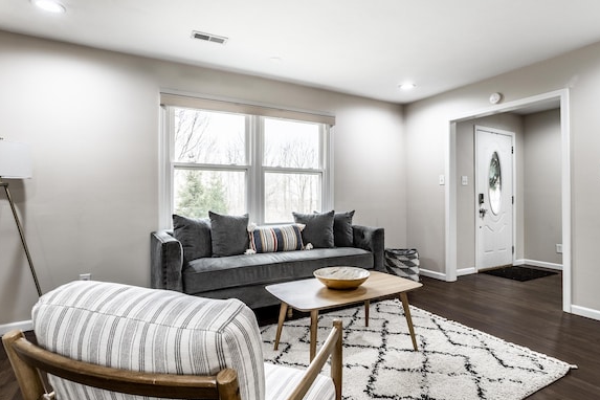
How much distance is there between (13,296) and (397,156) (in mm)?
4527

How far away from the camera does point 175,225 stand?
10.6 feet

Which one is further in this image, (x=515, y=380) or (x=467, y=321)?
(x=467, y=321)

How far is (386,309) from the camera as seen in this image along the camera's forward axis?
326 centimetres

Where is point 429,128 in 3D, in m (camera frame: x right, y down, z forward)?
(1.77, -0.98, 4.64)

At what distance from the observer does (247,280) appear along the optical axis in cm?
302

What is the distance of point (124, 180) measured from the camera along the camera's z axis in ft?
10.9

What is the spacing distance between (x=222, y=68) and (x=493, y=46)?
2.67 m

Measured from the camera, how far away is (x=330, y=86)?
4.27 meters

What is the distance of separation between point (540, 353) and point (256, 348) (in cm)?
250

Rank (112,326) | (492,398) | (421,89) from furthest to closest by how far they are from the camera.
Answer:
(421,89), (492,398), (112,326)

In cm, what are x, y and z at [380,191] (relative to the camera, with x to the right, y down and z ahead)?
(114, -13, 482)

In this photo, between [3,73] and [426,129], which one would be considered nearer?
[3,73]

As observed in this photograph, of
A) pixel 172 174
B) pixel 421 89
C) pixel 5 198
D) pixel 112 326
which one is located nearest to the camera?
pixel 112 326

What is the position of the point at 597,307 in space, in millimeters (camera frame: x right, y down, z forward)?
(2646, 954, 2980)

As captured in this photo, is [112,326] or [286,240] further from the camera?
[286,240]

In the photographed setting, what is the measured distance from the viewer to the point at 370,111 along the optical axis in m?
4.76

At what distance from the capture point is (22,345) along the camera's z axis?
758mm

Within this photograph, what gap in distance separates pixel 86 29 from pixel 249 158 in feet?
6.07

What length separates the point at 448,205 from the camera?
171 inches

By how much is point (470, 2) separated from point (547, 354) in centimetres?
250

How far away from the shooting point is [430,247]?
4634mm

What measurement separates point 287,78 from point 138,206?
2.14m
